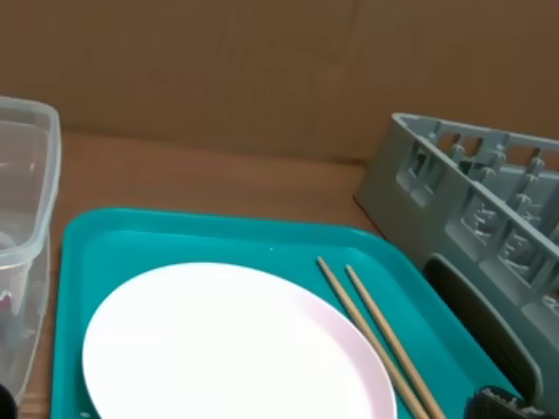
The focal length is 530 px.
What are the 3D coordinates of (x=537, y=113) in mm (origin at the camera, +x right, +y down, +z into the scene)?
(352, -132, 769)

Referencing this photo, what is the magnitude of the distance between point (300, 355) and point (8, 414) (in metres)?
0.187

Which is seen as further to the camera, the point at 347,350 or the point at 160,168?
the point at 160,168

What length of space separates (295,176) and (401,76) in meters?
0.185

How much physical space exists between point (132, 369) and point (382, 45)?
0.494 metres

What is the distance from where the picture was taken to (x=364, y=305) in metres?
0.432

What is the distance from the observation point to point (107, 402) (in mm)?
262

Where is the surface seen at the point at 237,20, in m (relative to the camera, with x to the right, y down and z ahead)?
(-0.047, -0.205, 0.569)

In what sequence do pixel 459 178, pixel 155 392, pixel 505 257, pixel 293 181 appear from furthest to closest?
pixel 293 181
pixel 459 178
pixel 505 257
pixel 155 392

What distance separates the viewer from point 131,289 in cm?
33.0

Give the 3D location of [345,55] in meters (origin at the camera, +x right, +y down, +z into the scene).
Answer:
(0.075, -0.180, 0.632)

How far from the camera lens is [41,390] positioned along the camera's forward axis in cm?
27.3

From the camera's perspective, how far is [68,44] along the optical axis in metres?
0.525

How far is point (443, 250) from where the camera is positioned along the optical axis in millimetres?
479

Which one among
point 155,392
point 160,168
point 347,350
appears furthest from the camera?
point 160,168

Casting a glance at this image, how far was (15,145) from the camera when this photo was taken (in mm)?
345

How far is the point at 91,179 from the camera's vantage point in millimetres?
489

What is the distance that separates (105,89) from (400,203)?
1.104 ft

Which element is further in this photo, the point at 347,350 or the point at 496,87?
the point at 496,87

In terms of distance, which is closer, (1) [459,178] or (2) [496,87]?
(1) [459,178]

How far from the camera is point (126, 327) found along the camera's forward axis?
12.31 inches

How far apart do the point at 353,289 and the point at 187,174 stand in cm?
21.9

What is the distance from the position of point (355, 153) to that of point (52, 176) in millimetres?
492
